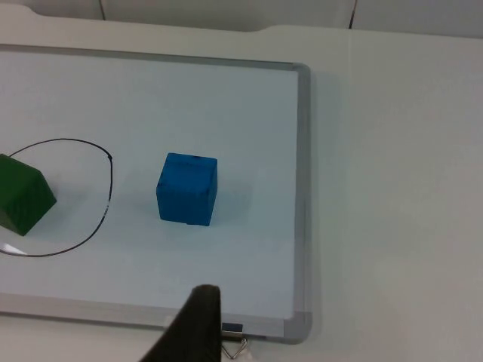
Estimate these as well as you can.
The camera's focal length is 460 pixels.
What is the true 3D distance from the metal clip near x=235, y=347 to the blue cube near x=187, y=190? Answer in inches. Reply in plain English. My estimate is 5.6 in.
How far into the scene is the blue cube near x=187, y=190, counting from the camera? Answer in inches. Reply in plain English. Estimated at 16.4 in.
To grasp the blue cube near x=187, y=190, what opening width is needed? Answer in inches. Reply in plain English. 2.3 in, roughly.
